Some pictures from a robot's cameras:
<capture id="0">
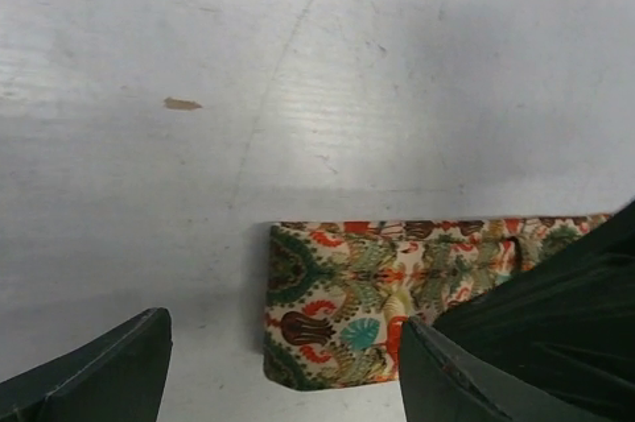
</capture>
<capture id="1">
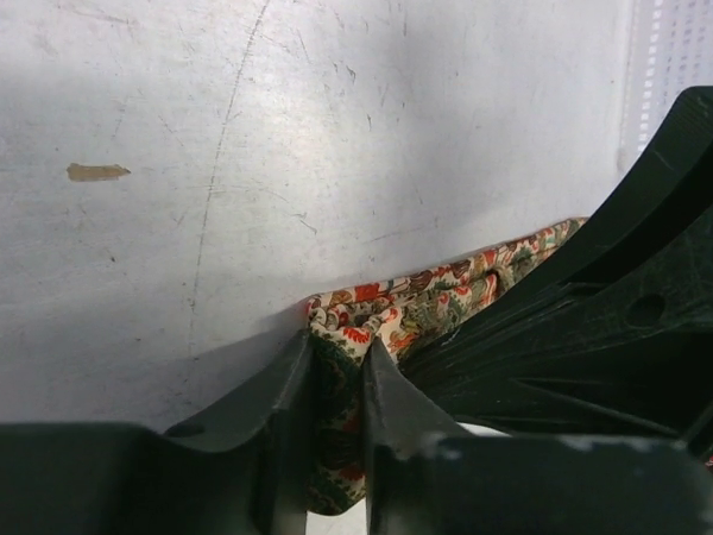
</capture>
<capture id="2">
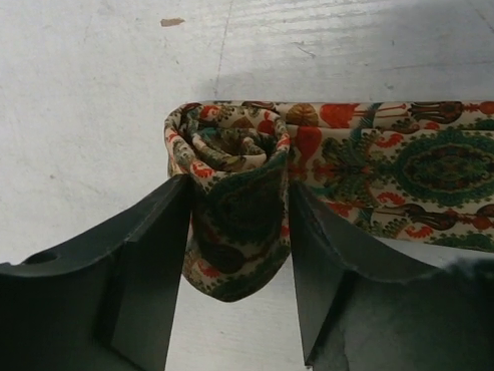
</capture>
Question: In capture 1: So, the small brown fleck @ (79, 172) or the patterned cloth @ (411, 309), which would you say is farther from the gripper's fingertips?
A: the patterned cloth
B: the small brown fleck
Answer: B

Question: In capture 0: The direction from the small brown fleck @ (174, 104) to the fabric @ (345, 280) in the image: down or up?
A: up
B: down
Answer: B

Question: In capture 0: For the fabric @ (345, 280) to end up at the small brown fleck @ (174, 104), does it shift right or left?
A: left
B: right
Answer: A

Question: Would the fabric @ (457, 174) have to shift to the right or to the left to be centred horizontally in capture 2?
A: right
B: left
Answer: B

